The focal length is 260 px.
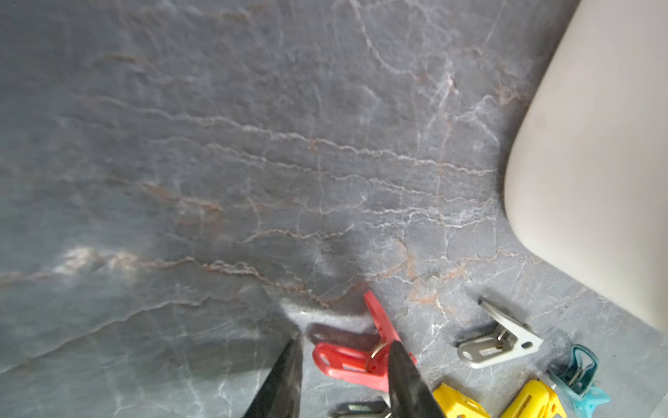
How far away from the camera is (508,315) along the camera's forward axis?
0.475 feet

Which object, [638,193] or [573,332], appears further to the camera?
[573,332]

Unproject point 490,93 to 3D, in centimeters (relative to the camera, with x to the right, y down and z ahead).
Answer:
(5.6, -3.9, 9.1)

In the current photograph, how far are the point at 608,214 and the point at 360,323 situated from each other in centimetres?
8.3

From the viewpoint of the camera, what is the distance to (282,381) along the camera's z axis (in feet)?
0.250

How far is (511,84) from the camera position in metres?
0.093

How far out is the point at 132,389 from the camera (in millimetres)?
77

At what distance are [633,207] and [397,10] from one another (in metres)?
0.076

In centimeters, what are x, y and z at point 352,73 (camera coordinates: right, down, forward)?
(0.5, -3.5, 7.1)

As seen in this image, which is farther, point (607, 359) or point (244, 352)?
point (607, 359)

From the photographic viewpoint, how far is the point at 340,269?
0.091 m

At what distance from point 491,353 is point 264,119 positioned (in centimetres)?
15.1

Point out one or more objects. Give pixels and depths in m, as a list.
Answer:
- red clothespin (349, 361): 0.100 m

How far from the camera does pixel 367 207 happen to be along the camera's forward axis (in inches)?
3.43

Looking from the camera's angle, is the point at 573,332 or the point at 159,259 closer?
the point at 159,259

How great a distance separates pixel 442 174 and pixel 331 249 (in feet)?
0.158

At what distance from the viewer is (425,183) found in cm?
9.3

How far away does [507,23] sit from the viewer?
0.084m
